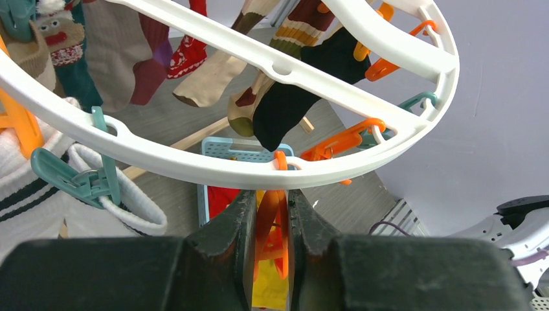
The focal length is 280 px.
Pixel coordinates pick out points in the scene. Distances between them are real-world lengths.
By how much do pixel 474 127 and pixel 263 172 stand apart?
747mm

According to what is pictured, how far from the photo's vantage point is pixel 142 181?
1.748 feet

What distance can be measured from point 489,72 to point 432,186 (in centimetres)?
34.1

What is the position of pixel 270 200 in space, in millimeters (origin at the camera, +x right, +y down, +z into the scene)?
(-1, 19, 124)

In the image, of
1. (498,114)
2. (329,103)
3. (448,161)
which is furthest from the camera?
(329,103)

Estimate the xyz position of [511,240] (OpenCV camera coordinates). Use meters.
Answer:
(0.372, 0.130, 0.433)

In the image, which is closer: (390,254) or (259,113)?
(390,254)

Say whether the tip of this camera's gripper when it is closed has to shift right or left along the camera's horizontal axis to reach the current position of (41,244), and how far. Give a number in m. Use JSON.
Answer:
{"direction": "left", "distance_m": 0.026}

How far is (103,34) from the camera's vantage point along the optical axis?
349 millimetres

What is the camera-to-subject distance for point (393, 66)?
239 millimetres

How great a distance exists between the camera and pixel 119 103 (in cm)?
48.3

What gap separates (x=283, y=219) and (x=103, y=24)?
35.6cm

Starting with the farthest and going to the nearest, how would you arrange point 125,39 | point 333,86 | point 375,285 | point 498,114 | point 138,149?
1. point 498,114
2. point 125,39
3. point 333,86
4. point 138,149
5. point 375,285

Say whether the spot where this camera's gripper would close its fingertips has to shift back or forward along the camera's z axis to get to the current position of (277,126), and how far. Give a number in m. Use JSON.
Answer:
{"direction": "forward", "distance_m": 0.272}

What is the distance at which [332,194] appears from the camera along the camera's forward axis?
76.3cm

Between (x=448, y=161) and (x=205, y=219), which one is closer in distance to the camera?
(x=205, y=219)

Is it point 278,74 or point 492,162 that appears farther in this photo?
point 492,162

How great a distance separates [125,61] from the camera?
0.41 m

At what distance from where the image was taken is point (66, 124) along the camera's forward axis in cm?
9.8

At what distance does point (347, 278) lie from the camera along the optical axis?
0.03m

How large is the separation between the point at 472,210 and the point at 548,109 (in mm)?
307

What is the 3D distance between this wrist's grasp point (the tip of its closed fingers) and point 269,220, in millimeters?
25

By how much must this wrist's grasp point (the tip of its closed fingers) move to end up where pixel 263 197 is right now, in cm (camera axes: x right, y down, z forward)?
(-0.3, 0.0, -2.3)

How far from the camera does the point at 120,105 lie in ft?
1.59

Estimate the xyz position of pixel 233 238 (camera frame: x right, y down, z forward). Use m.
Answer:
(-0.011, 0.022, 0.077)

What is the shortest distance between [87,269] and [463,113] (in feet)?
2.67

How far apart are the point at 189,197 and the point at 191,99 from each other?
0.643 ft
